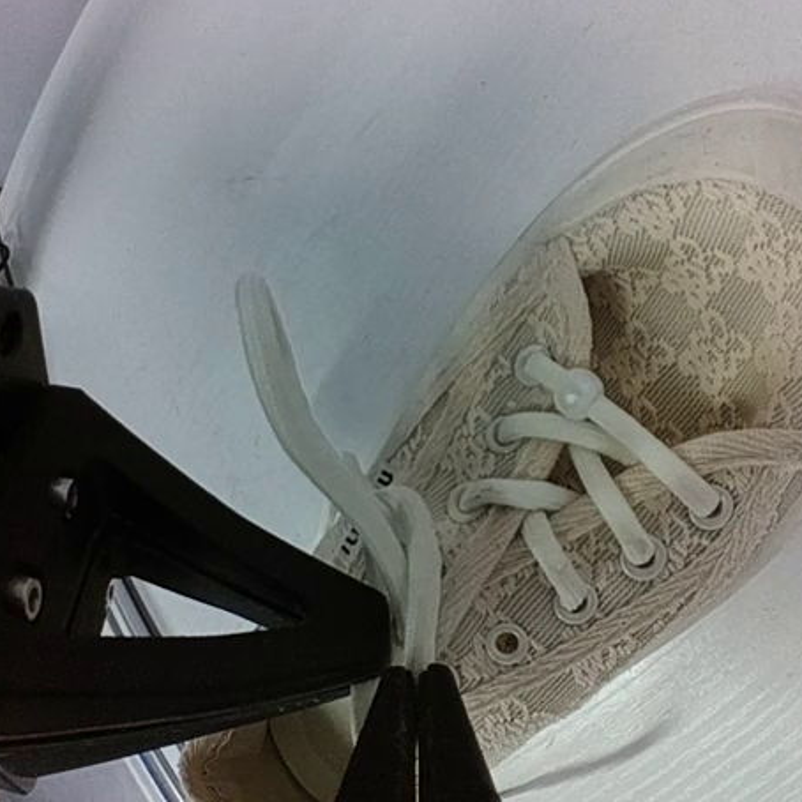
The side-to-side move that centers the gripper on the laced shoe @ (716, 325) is 2.4 inches to the right.
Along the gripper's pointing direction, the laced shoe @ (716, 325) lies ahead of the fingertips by 1.9 inches.
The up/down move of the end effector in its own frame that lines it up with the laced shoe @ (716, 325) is 1.8 inches up.
